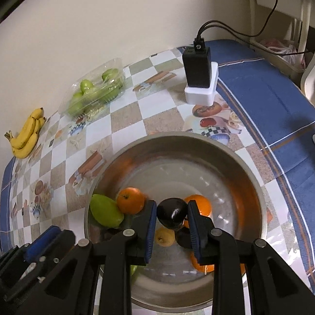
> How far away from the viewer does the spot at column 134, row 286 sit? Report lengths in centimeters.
13.8 centimeters
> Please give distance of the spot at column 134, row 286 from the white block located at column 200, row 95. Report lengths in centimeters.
30.3 centimeters
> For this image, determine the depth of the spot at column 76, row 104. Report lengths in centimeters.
30.0 centimeters
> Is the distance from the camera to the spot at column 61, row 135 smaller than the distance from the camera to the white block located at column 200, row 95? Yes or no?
No
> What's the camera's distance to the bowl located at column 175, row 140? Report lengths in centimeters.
19.7 centimeters
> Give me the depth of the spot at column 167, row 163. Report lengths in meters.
0.212 meters
